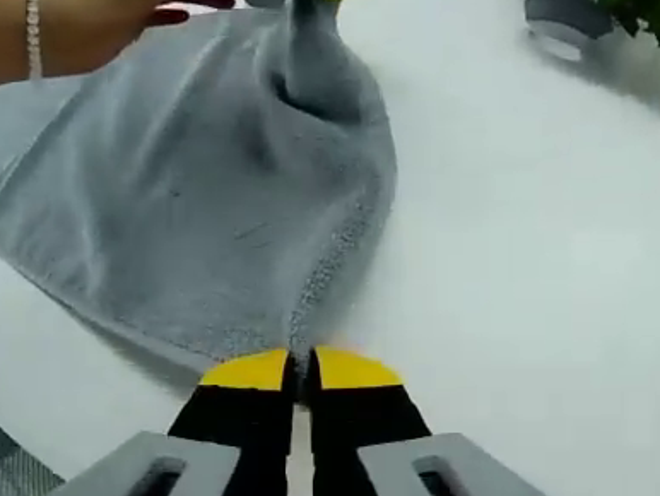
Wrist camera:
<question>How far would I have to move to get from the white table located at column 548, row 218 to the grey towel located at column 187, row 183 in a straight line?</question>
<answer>It comes to 9.9 inches.</answer>
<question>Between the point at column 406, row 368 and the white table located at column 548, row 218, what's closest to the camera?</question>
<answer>The point at column 406, row 368.</answer>
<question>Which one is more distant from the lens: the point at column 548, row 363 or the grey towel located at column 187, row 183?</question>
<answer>It's the grey towel located at column 187, row 183.</answer>
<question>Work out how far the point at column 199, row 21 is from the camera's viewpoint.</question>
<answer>About 12.8 inches.</answer>
